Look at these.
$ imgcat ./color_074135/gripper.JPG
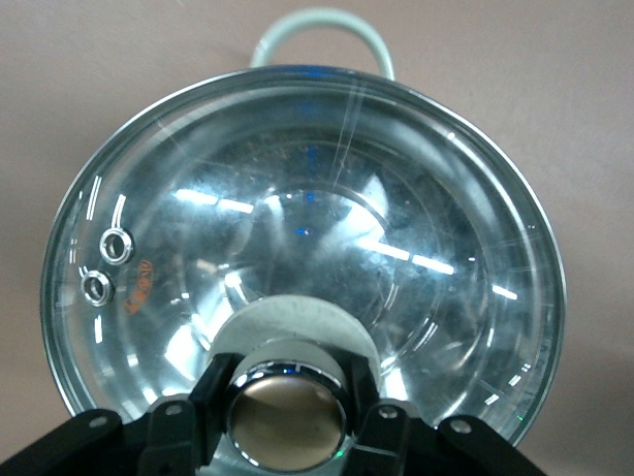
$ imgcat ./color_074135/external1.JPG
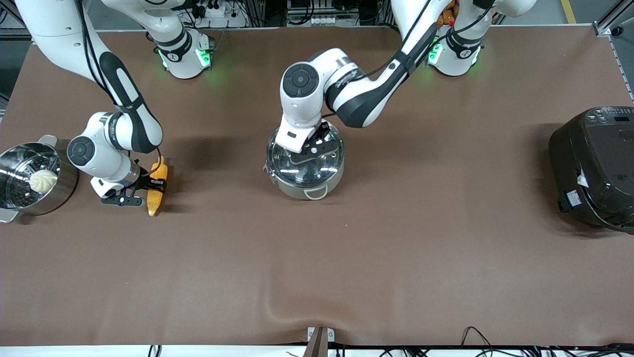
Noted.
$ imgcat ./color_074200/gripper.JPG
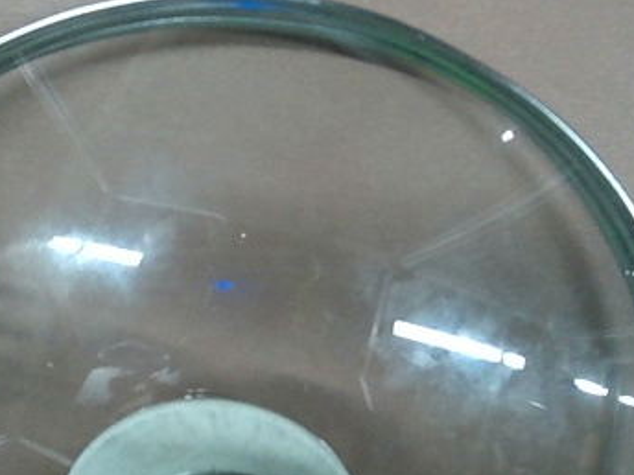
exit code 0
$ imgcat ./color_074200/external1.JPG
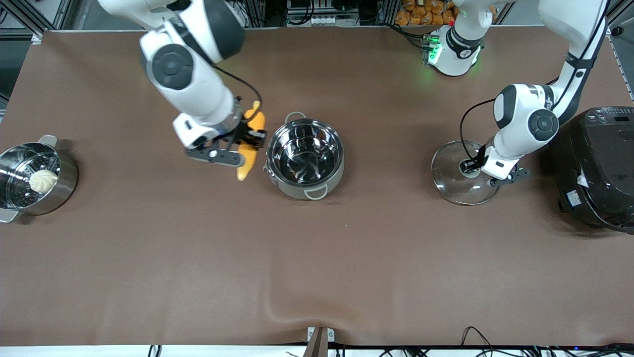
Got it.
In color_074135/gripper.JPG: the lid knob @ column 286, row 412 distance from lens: 129 millimeters
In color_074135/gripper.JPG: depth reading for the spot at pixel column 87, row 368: 196 millimeters
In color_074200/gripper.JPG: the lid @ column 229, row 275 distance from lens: 192 millimeters
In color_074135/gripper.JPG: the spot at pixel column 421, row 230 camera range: 197 millimeters
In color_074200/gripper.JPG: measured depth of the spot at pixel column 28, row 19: 180 millimeters
